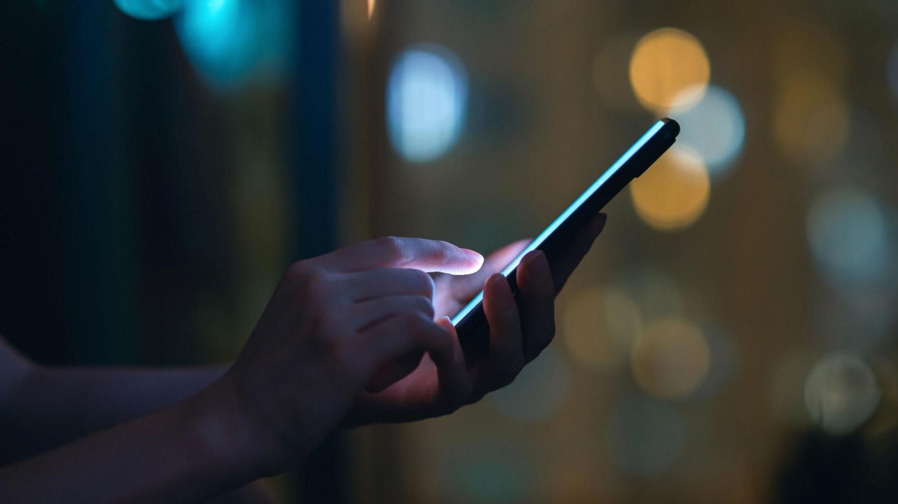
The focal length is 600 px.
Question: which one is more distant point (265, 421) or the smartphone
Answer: smartphone

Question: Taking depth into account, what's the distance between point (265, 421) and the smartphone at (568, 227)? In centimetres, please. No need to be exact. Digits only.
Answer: 16

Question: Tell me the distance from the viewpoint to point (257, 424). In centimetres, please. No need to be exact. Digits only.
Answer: 22

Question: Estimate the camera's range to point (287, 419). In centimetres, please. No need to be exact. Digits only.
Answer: 22

